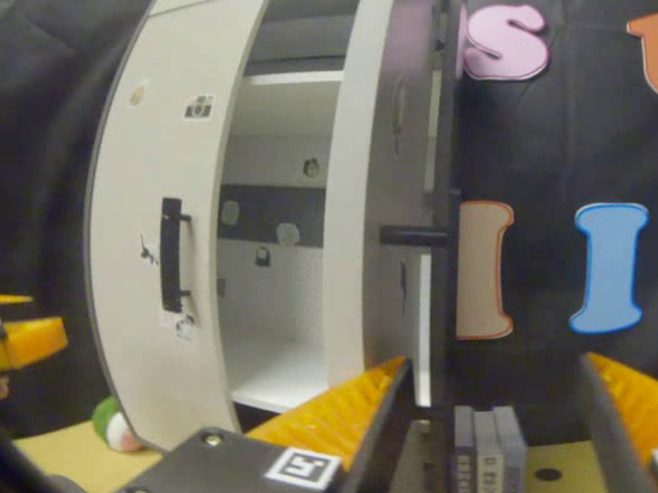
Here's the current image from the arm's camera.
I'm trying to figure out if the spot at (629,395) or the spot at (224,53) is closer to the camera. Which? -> spot at (629,395)
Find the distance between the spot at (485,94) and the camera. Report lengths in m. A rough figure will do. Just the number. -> 0.64
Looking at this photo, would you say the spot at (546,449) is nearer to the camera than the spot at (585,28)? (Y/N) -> N.
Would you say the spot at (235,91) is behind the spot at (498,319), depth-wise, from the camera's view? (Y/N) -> N.
